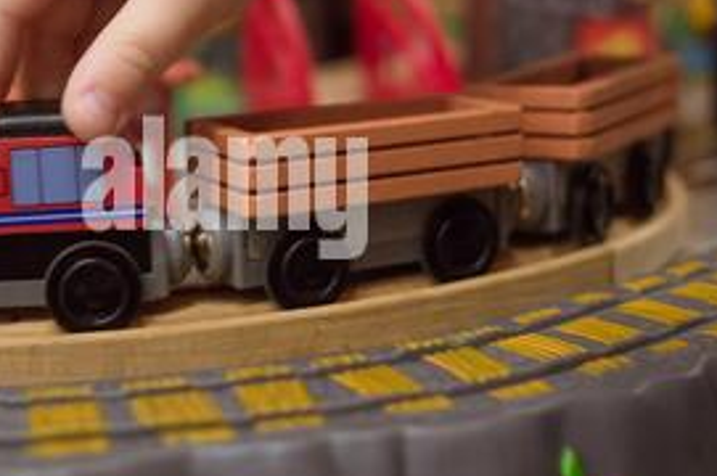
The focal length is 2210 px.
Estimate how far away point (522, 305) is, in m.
0.523
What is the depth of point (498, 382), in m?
0.468
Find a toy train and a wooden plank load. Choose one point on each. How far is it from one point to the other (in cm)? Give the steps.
Toy train: at (136, 263), depth ~ 48.6 cm
Wooden plank load: at (392, 152), depth ~ 50.1 cm
Difference across the image ~ 6.3 cm
Depth difference = 50.1 - 48.6 = 1.5 cm
Straight-line distance = sqrt(difference across the image**2 + depth difference**2) = sqrt(6.3**2 + 1.5**2) = 6.5 cm
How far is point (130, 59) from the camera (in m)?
0.470
